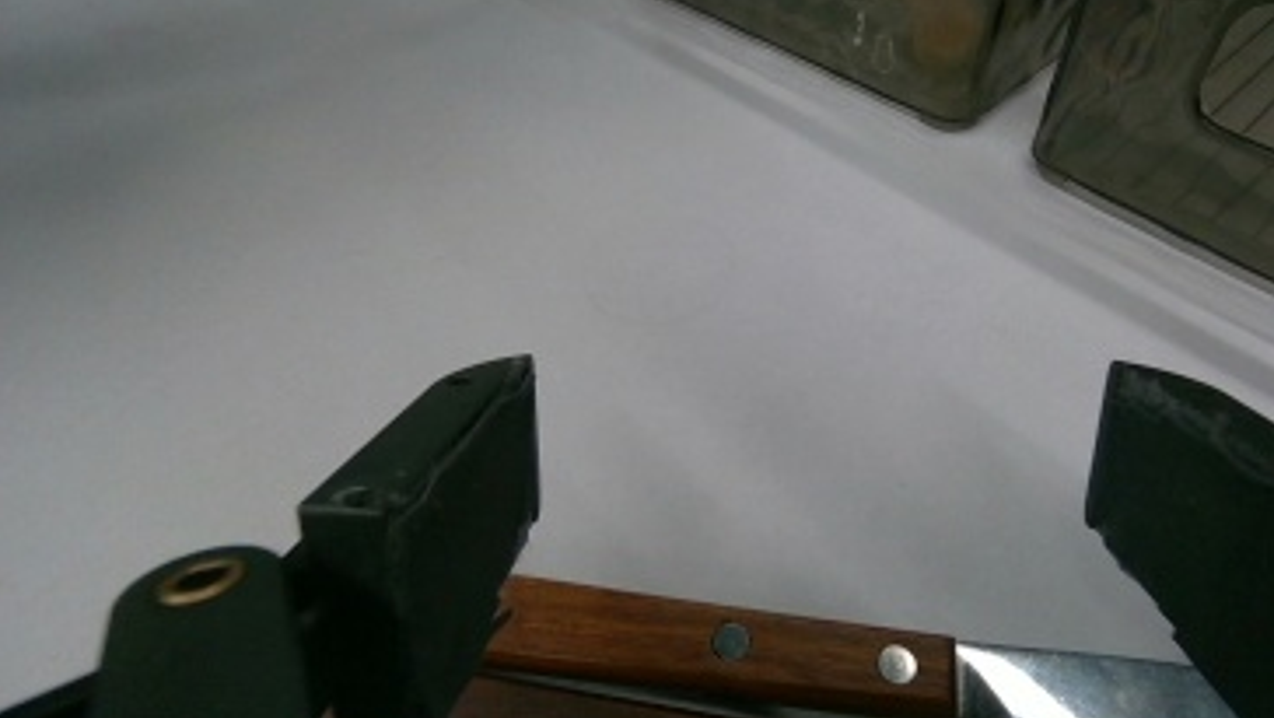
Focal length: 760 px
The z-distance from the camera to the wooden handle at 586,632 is 13 cm.
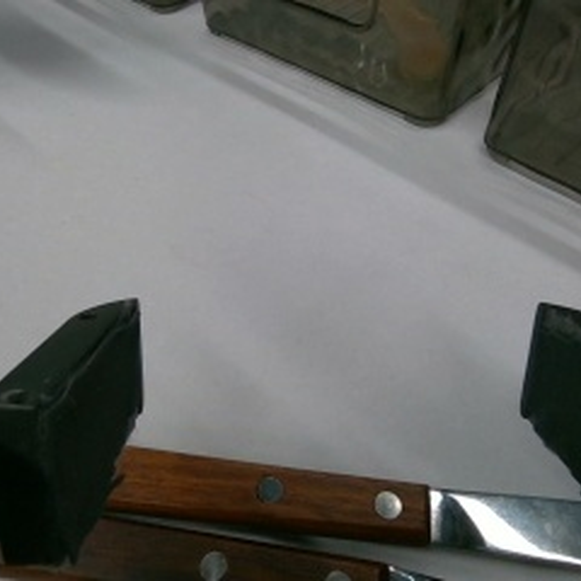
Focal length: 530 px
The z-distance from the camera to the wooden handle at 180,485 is 12 cm.
